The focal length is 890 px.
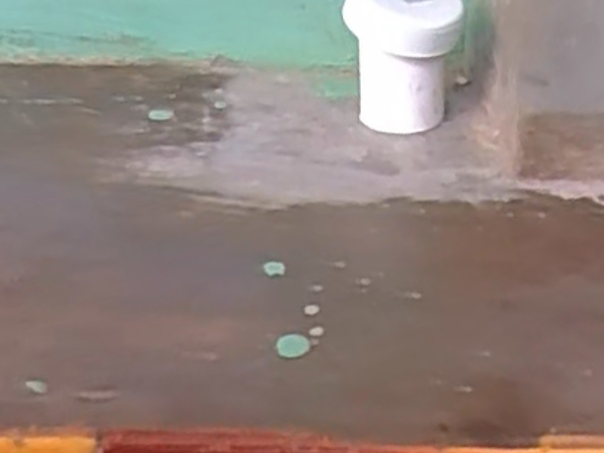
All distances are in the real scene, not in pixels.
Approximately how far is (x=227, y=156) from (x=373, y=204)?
0.188 ft

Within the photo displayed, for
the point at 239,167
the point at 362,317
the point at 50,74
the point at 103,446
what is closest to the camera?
the point at 103,446

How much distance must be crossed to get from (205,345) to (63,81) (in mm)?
174

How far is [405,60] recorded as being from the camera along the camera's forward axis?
285mm

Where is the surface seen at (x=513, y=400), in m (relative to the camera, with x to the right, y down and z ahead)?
(0.045, 0.037, 0.189)

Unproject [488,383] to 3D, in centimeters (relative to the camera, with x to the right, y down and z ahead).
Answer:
(4.1, 3.4, 19.4)

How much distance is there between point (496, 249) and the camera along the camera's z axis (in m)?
0.238

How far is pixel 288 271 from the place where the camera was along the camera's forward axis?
0.236 m

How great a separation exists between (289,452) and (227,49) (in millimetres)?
210

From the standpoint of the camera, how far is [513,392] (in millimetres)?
191

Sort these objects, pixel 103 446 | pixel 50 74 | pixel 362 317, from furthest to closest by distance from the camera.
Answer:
pixel 50 74
pixel 362 317
pixel 103 446

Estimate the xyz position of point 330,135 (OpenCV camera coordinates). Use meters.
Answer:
(0.010, -0.031, 0.307)

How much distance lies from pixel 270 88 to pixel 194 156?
0.186 feet

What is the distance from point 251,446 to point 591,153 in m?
0.139

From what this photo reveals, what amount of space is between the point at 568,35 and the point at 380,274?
0.087 meters

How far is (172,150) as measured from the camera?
297mm

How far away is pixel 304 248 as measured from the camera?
244mm

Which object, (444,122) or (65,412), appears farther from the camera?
(444,122)

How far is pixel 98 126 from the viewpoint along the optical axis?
0.311m

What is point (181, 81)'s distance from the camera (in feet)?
1.125

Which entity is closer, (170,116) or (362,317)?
(362,317)

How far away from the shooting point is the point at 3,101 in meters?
0.333

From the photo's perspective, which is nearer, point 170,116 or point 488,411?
point 488,411
